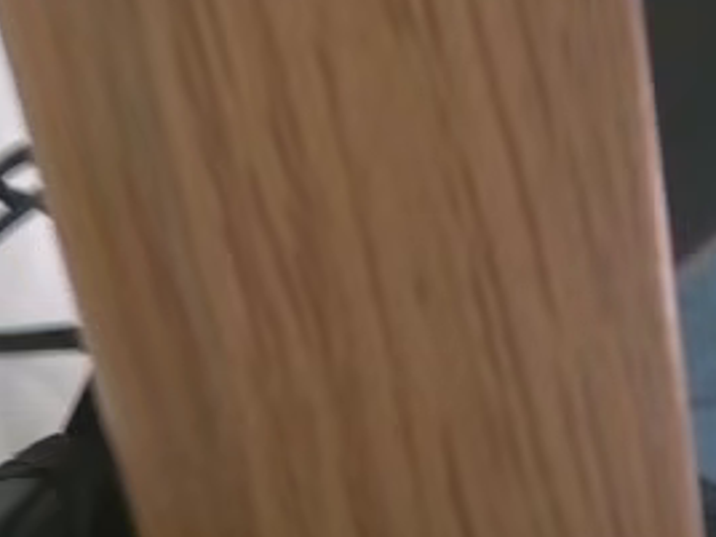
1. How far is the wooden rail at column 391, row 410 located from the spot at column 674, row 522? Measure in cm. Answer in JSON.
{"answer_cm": 1.9}
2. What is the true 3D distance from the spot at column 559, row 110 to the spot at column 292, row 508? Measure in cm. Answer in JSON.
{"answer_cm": 2.9}
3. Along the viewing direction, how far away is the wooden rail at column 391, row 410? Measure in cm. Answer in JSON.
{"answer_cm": 6.6}
